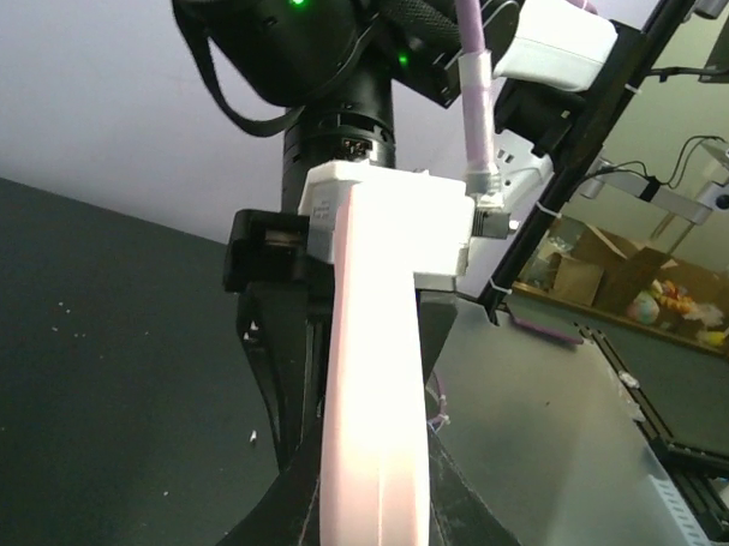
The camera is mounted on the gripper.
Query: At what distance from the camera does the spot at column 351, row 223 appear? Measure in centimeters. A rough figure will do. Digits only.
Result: 9
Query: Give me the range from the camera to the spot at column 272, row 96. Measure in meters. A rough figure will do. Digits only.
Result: 0.20
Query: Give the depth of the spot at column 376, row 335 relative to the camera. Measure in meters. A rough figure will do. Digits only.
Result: 0.07
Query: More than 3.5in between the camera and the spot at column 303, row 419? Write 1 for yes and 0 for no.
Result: 1
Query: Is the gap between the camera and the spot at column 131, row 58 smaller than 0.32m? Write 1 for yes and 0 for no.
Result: 0
